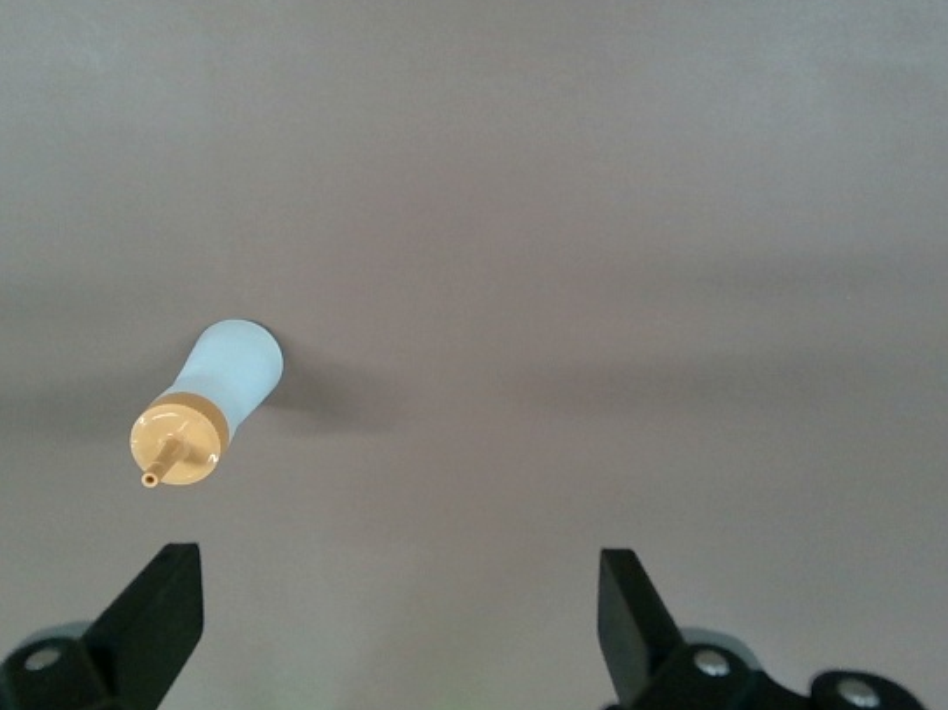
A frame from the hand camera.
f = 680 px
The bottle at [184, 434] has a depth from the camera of 39.2 centimeters.
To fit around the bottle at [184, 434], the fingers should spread 4.9 centimeters.
